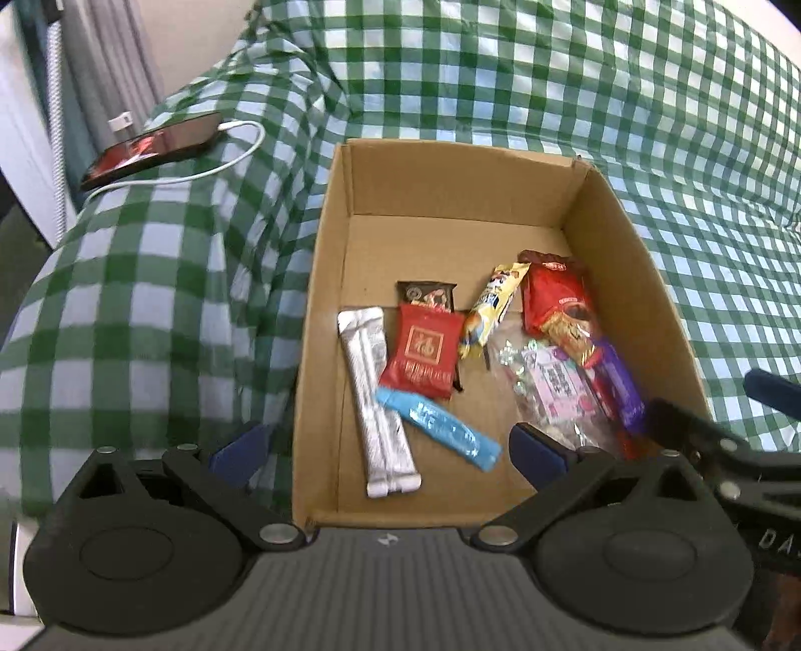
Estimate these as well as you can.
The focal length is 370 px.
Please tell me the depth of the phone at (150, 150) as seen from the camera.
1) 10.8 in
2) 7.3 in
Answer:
1
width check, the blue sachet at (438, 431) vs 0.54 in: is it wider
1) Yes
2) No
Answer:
1
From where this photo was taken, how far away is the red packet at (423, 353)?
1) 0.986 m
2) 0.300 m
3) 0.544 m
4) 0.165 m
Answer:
2
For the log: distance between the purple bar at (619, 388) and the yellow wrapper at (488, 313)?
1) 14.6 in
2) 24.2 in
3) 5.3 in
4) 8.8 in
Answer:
3
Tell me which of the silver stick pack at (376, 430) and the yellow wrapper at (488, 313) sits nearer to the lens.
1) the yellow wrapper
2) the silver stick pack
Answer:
2
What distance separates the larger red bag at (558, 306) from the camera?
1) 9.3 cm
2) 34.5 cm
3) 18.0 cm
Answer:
2
